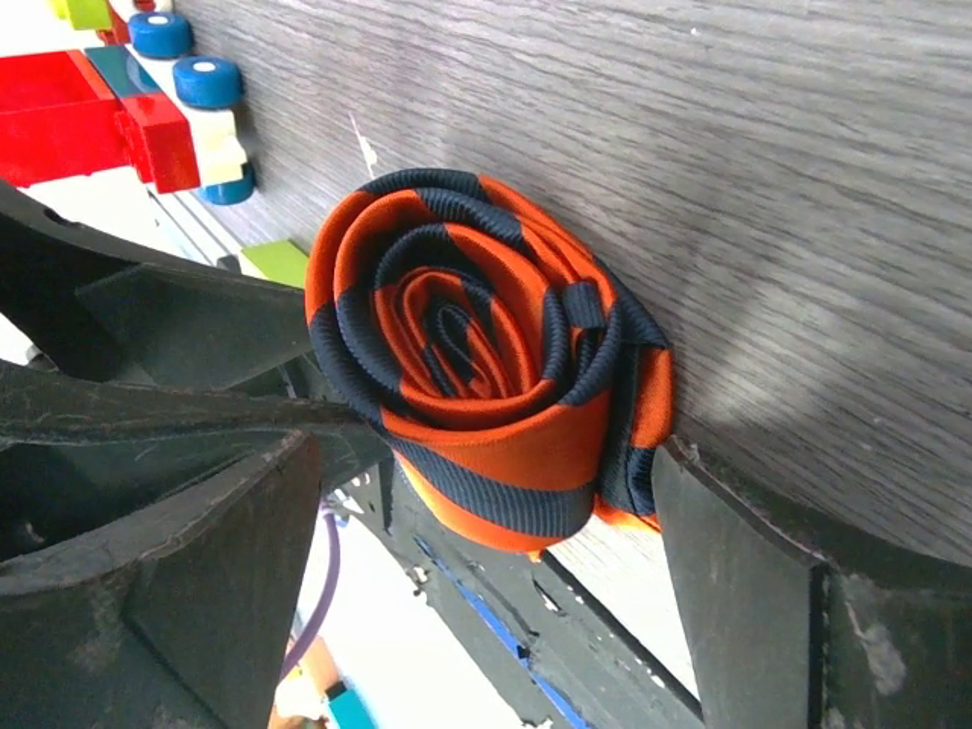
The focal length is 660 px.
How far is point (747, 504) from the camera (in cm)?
10.0
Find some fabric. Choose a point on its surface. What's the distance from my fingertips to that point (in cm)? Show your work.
Where the fingertips would meet: at (485, 452), depth ≈ 14.9 cm
Fabric: at (491, 348), depth ≈ 14.3 cm
Forward = object depth − fingertip depth = 14.3 − 14.9 = -0.6 cm
Right of the fingertips ≈ 0.1 cm
Down from the fingertips ≈ -2.3 cm
Distance = √(forward² + right² + down²) = √((-0.6)² + 0.1² + (-2.3)²) = 2.4 cm
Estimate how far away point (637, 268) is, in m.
0.139
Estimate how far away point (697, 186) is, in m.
0.120
